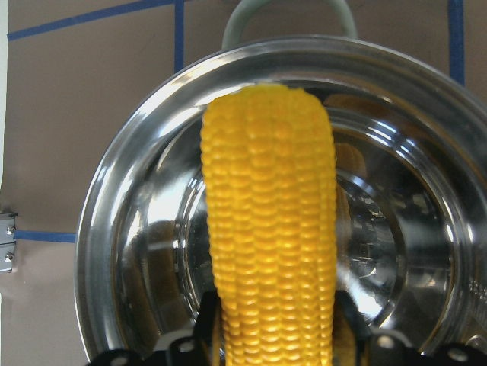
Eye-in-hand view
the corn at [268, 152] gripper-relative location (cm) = left 0.4, up 7.2, back 2.6
